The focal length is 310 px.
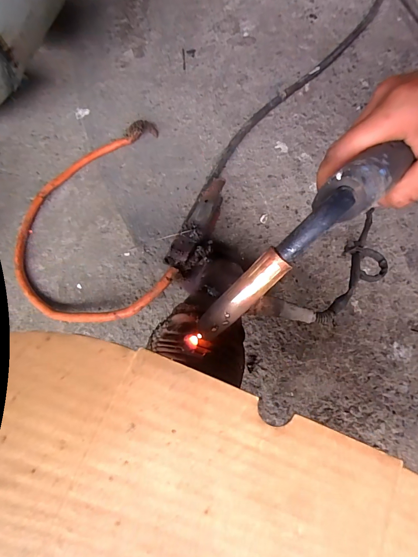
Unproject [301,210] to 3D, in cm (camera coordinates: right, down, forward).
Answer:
(13.1, -9.6, 43.6)

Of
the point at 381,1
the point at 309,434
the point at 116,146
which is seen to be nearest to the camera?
the point at 309,434

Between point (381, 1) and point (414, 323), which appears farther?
point (381, 1)

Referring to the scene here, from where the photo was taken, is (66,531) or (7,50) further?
(7,50)

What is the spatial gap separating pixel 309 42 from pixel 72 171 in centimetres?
51.3

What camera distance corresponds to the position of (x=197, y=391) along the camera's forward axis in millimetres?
143

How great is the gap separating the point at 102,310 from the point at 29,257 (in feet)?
0.46

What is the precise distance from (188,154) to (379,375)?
40.5 cm

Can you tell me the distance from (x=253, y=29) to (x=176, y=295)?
0.59 meters

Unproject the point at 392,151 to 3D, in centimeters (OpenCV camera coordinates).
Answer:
(12.1, -8.4, 20.3)

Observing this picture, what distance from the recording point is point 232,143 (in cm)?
48.5

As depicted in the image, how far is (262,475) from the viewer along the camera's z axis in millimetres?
143

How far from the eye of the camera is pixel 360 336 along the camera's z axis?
362 mm

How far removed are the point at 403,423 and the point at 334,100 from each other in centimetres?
49.8

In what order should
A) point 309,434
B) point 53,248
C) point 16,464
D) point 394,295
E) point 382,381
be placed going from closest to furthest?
point 16,464 < point 309,434 < point 382,381 < point 394,295 < point 53,248

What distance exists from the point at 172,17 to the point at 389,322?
28.93 inches

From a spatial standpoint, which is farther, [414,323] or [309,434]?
[414,323]

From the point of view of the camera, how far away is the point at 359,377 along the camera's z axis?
34.3 cm

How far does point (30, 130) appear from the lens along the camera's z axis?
1.734 feet

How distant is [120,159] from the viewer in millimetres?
493

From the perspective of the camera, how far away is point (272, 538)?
137 millimetres

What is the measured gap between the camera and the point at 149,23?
0.65 metres

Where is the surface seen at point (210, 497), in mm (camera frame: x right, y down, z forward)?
(1, 97, 136)
